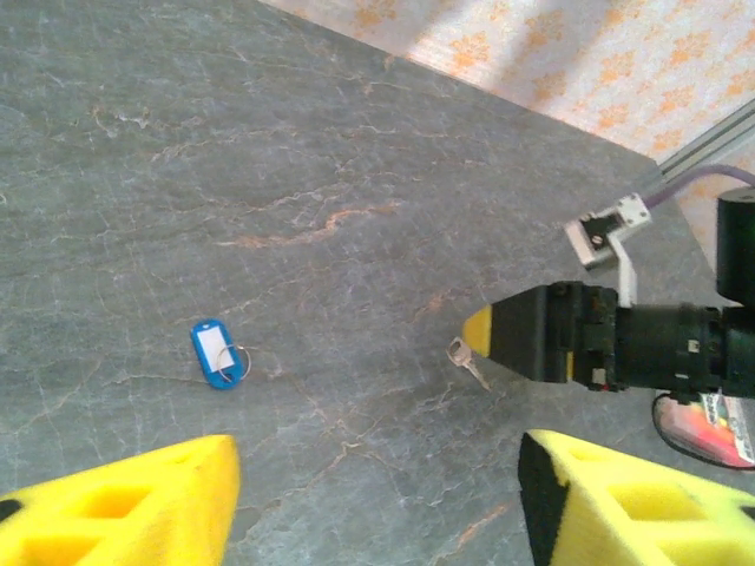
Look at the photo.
Q1. With respect to the TCP, which is closer, the tag at pixel column 214, row 344 or the key?
A1. The tag

